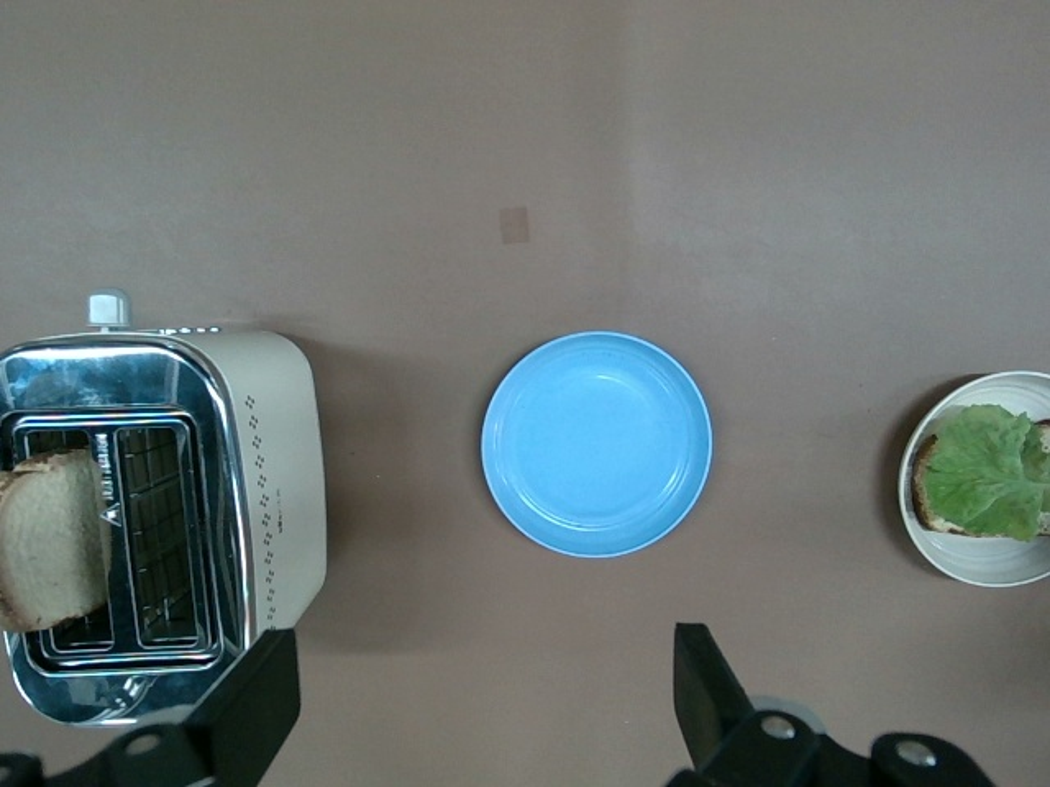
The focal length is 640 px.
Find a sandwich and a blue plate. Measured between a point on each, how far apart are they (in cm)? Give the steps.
Sandwich: pixel (981, 466), depth ≈ 55.1 cm
Blue plate: pixel (596, 433), depth ≈ 55.8 cm
Difference across the image ≈ 33.9 cm
Depth difference = 55.8 - 55.1 = 0.7 cm
Total distance = √(difference across the image² + depth difference²) = √(33.9² + 0.7²) = 33.9 cm
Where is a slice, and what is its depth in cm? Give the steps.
Pixel: (53, 528)
Edge pixels: (54, 453), (54, 623)
Size in pixels = 623 - 453 = 170 px
True size ≈ 10.0 cm
Distance from the camera = focal length × true size / size in pixels = 640 × 10.0 / 170 = 37.6 cm
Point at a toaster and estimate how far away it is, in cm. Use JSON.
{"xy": [194, 418], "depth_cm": 37.3}
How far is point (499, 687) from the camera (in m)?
0.594
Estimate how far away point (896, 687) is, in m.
0.608
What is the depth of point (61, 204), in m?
0.524
